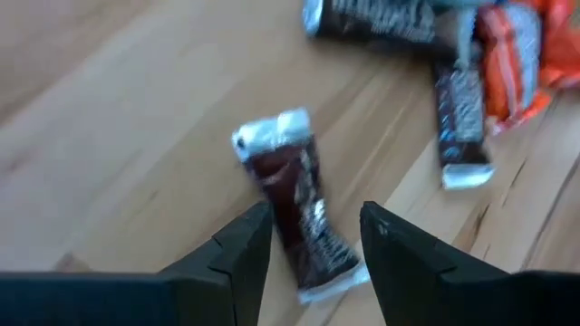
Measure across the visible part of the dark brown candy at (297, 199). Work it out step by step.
Real span ≈ 8.1 cm
Endpoints: (266, 118), (333, 294)
Apparent span = √((333 − 266)² + (294 − 118)²) = 188 px
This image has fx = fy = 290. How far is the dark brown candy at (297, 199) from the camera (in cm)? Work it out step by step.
Depth = focal length × real span / apparent span = 290 × 8.1 / 188 = 12.5 cm
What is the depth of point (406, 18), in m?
0.134
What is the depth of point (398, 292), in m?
0.075
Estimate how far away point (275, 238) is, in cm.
12.6
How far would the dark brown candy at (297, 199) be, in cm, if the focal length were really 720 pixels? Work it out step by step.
Depth = focal length × real span / apparent span = 720 × 8.1 / 188 = 31.0 cm
